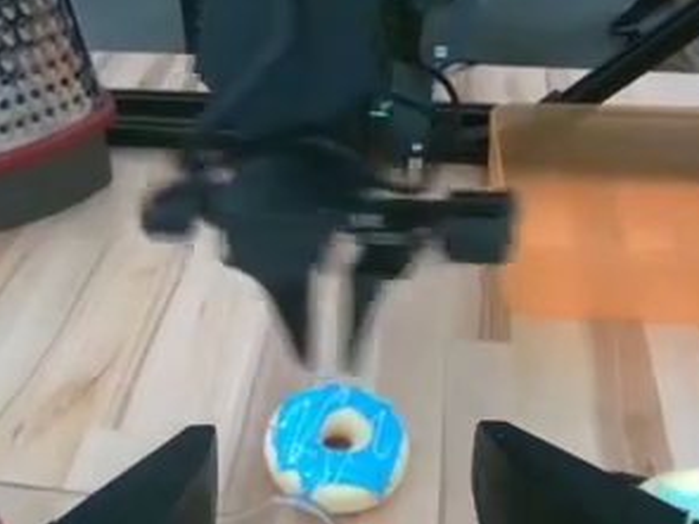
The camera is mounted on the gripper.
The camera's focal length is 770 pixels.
Of pixel [316, 387] and pixel [124, 518], which is a longer way from the camera?
=> For pixel [316, 387] versus pixel [124, 518], the deeper object is pixel [316, 387].
Of pixel [77, 513] and pixel [69, 371], which is a longer way from the camera?
=> For pixel [77, 513] versus pixel [69, 371], the deeper object is pixel [69, 371].
Of pixel [515, 27] and pixel [318, 461], which is a longer way from the camera?
=> For pixel [515, 27] versus pixel [318, 461], the deeper object is pixel [515, 27].
I'm wondering how far pixel [77, 513] is from pixel [515, 27].
=> The real-world distance between pixel [515, 27] and pixel [77, 513] is approximately 297.1 cm.
What distance separates pixel [145, 439] from the camera?
=> The camera is separated from pixel [145, 439] by 47.1 cm.
